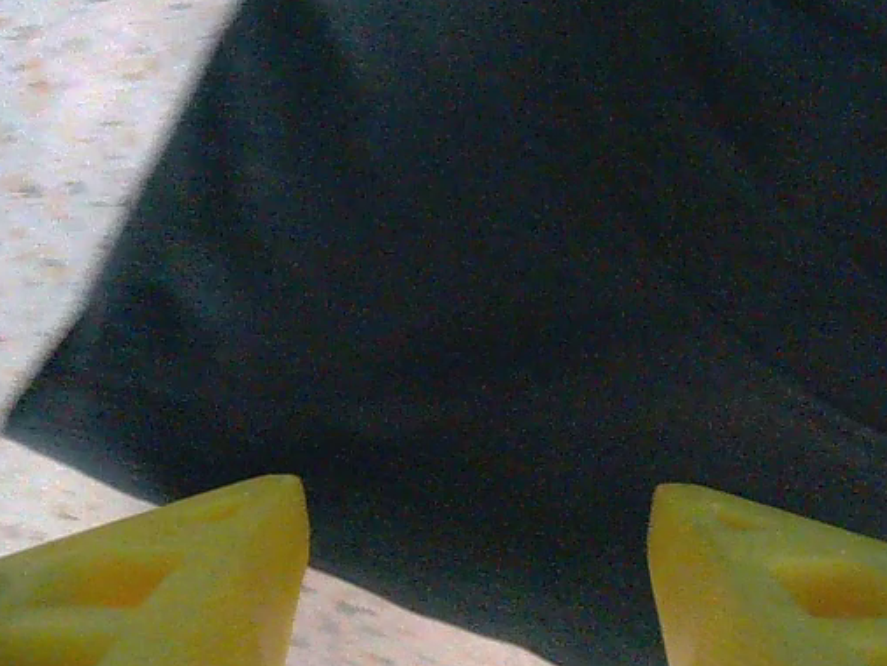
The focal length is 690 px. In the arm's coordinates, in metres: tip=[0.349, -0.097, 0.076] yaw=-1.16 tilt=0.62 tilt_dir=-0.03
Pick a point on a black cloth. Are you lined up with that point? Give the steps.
Black cloth: at (563, 197)
Where the gripper would land if lowered vertically: (402, 444)
Offset right in the picture ≈ 0.038 m
Offset up in the picture ≈ 0.057 m
Picture right, in the arm's axes = (cos(yaw), sin(yaw)) = (cos(-1.16), sin(-1.16)) = (0.399, -0.917)
Picture up, in the arm's axes = (-sin(yaw), cos(yaw)) = (0.917, 0.399)
Move = offset right × picture right + offset up × picture up = 0.038 × (0.399, -0.917) + 0.057 × (0.917, 0.399) = (0.067, -0.012) m
Goal = tip + move = (0.349, -0.097) + (0.067, -0.012) = (0.416, -0.109) m
Length of the move = √(0.067² + (-0.012)²) = 0.068 m
Lined up (within 0.02 m)? 0.068 ≥ 0.02, so no
